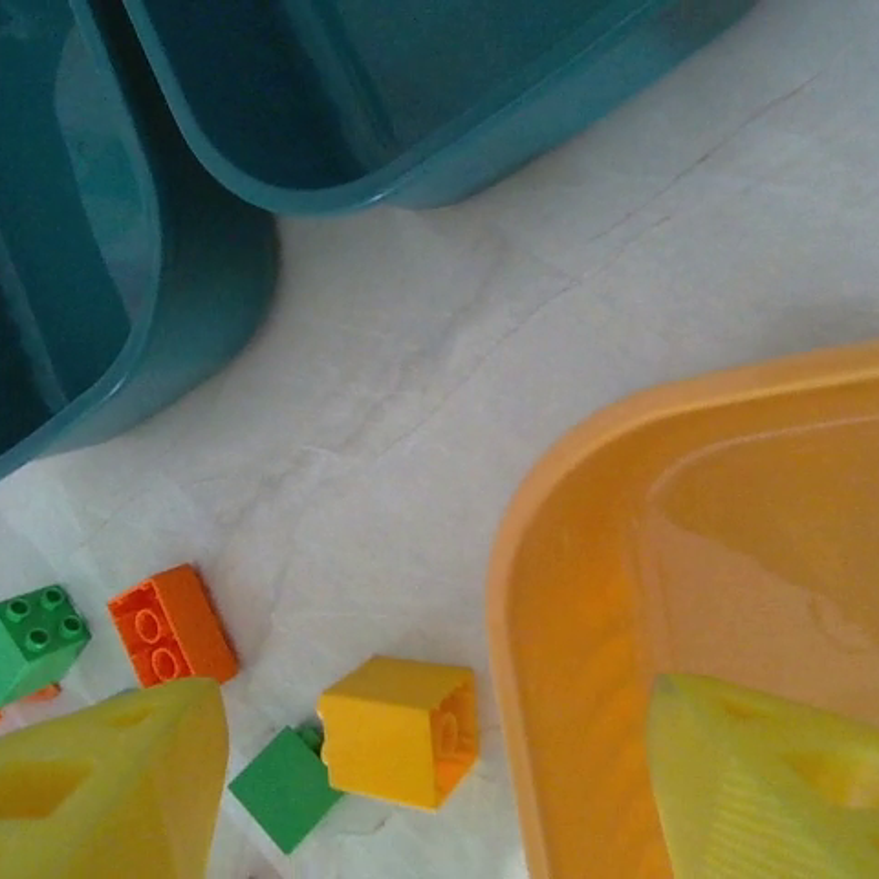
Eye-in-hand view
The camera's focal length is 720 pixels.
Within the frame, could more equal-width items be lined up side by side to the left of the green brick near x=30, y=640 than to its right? no
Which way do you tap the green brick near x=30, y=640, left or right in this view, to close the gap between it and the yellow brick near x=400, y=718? right
